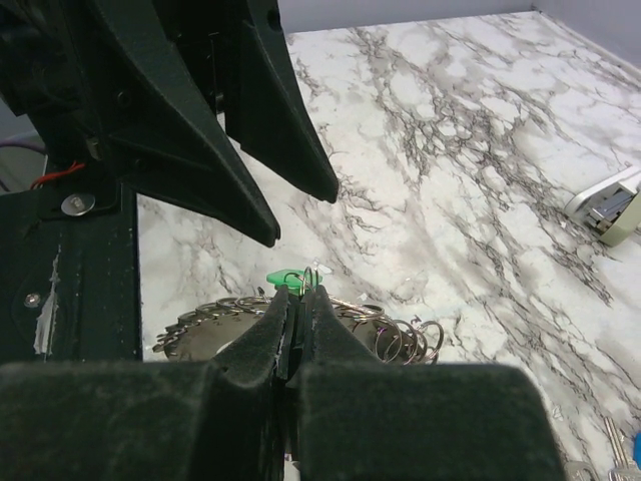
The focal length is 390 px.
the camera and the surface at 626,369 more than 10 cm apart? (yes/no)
yes

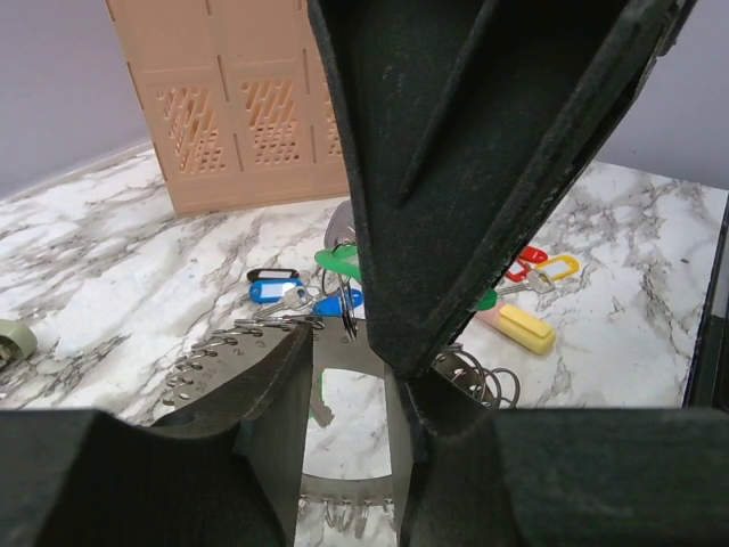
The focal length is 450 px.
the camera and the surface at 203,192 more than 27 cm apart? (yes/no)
yes

